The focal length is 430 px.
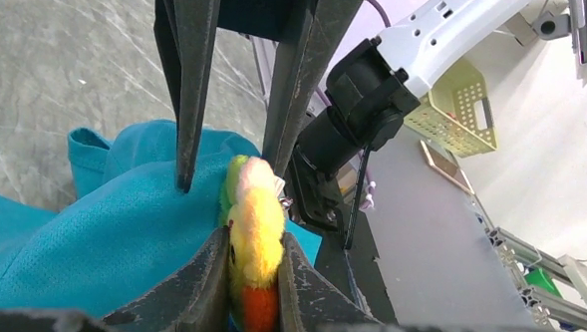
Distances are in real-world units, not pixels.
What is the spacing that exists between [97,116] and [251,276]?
0.926ft

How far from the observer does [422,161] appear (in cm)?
82.2

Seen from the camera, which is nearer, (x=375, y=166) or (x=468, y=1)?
(x=468, y=1)

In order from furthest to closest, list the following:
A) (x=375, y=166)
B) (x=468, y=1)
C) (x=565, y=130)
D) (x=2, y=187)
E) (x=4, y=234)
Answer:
(x=565, y=130) > (x=375, y=166) > (x=468, y=1) > (x=2, y=187) > (x=4, y=234)

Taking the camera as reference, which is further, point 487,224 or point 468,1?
point 487,224

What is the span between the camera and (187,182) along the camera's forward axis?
0.502 feet

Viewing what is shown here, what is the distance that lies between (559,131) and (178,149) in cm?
148.5

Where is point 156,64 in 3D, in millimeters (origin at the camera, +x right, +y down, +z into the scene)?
(-142, -105, 446)

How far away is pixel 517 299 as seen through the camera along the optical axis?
0.703m

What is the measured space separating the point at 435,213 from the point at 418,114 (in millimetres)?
243

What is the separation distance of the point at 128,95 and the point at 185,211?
10.11 inches

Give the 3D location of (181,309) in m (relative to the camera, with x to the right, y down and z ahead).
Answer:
(-0.021, 0.027, 0.079)

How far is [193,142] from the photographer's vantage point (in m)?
0.141

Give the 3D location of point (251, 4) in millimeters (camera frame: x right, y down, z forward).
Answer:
(-17, -66, 178)

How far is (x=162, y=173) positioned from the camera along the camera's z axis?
0.546 ft

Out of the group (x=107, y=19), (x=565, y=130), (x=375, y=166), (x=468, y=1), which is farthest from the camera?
(x=565, y=130)

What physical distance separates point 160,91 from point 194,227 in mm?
286

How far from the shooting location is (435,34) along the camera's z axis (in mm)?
407

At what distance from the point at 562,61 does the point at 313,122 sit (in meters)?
0.988

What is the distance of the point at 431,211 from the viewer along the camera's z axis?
690mm

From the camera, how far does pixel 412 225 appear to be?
60.2cm

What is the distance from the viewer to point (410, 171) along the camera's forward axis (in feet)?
2.429
